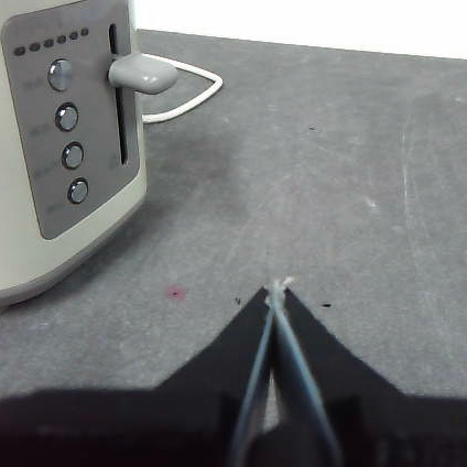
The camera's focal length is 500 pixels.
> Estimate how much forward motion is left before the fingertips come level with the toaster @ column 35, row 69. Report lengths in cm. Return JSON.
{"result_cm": 10.5}
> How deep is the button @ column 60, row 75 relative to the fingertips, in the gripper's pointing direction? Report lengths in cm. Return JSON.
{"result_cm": 11.7}
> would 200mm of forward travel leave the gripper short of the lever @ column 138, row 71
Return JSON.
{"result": false}
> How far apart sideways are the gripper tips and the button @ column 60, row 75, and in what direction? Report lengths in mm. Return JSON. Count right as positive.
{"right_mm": -101}
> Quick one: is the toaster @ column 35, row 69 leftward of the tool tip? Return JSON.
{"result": true}
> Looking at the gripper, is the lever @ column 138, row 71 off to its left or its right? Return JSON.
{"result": "left"}
